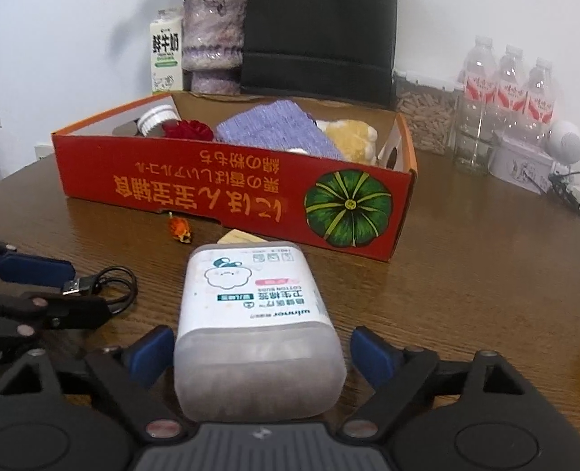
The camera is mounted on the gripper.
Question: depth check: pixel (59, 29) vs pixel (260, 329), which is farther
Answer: Pixel (59, 29) is deeper.

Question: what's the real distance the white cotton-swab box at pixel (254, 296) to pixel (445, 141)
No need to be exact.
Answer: About 48 centimetres.

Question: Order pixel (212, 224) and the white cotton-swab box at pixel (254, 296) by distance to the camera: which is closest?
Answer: The white cotton-swab box at pixel (254, 296), by the look of it.

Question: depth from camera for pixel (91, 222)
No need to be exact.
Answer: Somewhere near 26 centimetres.

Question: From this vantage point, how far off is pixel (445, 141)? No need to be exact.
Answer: The camera is 49 centimetres from pixel (445, 141).

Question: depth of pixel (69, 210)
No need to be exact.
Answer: Its depth is about 28 centimetres.

